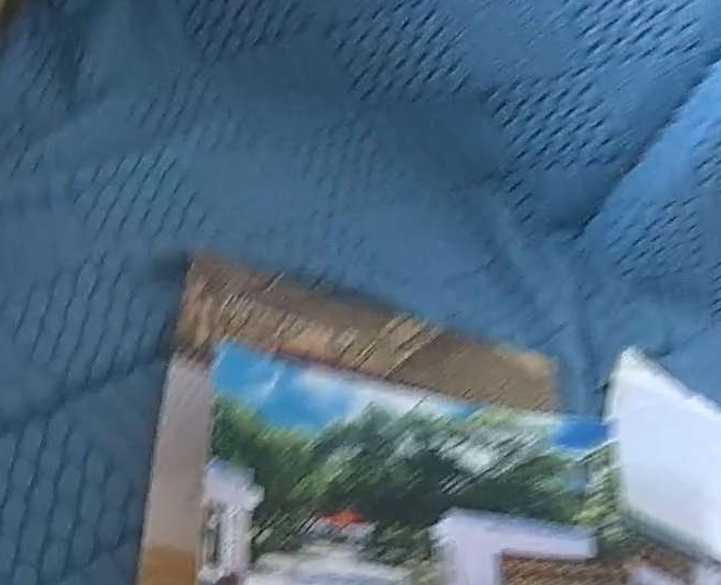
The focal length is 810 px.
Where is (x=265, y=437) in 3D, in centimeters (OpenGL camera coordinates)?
(-3.2, -4.8, -27.0)

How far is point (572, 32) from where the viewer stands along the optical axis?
41.5cm

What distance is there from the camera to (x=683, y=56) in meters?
0.408

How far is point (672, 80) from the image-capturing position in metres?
0.418

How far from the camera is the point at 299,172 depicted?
1.414ft

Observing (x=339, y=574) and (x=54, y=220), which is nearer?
(x=339, y=574)

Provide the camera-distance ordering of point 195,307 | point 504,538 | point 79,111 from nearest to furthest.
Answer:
point 504,538 → point 195,307 → point 79,111

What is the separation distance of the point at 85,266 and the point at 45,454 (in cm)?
8.8

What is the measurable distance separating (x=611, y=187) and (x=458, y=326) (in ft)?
0.478

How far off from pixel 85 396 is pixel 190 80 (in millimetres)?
211

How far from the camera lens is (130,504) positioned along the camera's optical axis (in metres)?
0.276

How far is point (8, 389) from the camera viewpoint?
284 mm

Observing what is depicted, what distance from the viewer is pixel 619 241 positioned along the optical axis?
459mm

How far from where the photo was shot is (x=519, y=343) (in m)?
0.412

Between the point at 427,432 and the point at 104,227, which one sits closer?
the point at 427,432

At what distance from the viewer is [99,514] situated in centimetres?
26.9

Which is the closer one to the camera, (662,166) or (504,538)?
(504,538)

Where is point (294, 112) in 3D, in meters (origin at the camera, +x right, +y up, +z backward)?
(-0.038, 0.103, -0.455)

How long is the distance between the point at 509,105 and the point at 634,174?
8.2cm

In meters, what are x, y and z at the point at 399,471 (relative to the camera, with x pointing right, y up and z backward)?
(0.013, -0.063, -0.284)

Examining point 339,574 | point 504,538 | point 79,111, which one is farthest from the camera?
point 79,111

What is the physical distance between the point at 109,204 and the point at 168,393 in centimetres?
10.6

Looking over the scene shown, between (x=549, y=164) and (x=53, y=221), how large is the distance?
0.278 m
